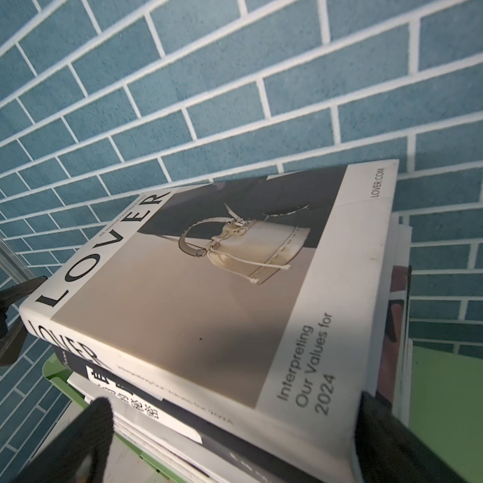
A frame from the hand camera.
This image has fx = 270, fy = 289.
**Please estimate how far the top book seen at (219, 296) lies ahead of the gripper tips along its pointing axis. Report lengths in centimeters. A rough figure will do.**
8 centimeters more.

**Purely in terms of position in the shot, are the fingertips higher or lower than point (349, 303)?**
In the shot, the fingertips appear lower than point (349, 303).

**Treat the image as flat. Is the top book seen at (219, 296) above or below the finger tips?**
In the image, the top book seen at (219, 296) is above the finger tips.

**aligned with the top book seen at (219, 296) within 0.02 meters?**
yes

